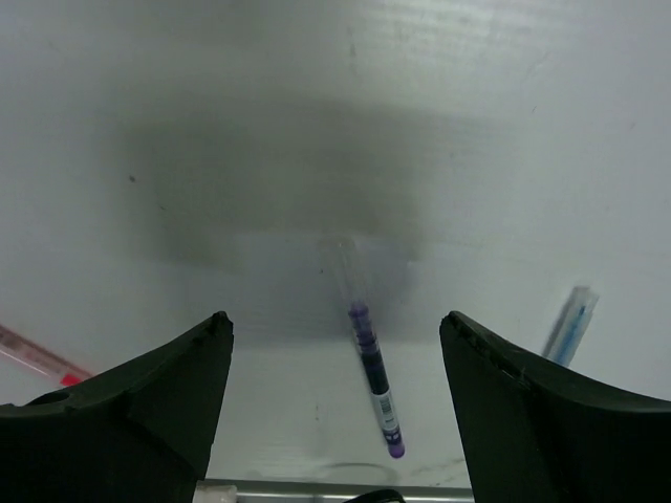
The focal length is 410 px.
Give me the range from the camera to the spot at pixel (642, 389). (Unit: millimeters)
217
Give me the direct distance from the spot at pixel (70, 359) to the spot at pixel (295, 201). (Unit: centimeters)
12.9
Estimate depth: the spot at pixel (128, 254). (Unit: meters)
0.156
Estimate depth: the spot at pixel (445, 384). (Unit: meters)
0.206
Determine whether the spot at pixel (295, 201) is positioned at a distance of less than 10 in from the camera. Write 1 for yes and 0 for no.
1
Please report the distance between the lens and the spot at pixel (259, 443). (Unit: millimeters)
226
